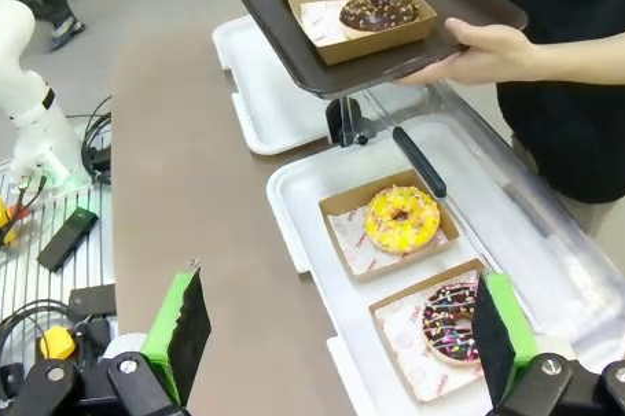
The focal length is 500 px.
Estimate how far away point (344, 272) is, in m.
0.590
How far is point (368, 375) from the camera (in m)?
0.489
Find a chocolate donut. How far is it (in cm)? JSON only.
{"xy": [368, 11], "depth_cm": 56.2}
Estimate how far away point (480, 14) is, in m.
0.569
